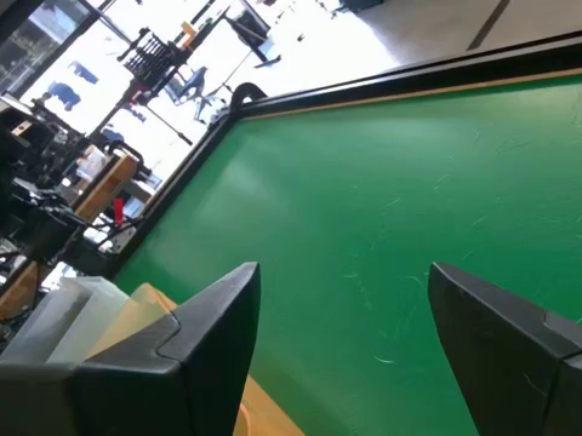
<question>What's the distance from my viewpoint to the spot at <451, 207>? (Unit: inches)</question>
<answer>~9.8 inches</answer>
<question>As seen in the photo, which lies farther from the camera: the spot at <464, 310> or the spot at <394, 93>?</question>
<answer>the spot at <394, 93></answer>
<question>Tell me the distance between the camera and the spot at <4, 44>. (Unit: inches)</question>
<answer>~125.6 inches</answer>
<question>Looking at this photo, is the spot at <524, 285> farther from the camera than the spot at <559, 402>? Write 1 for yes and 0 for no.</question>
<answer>1</answer>
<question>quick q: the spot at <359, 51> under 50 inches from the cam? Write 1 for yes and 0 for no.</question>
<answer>0</answer>
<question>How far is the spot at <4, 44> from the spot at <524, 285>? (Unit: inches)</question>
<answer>~159.1 inches</answer>
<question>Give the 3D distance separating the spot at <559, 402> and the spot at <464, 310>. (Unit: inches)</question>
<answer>~1.2 inches</answer>
